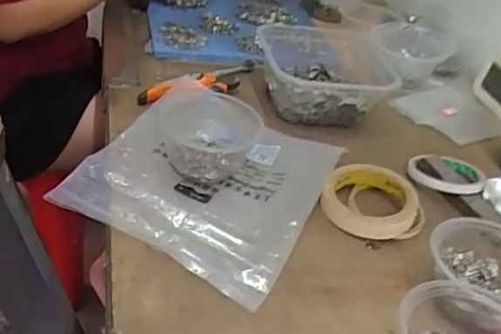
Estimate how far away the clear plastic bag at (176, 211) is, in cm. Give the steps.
Edge pixels: (60, 182), (268, 295)
Physical size ≈ 26.2 cm
Apparent size = sqrt((268 - 60)^2 + (295 - 182)^2) = 237 px
Focal length ≈ 550 px
Depth = focal length * physical size / apparent size = 550 * 26.2 / 237 = 60.8 cm
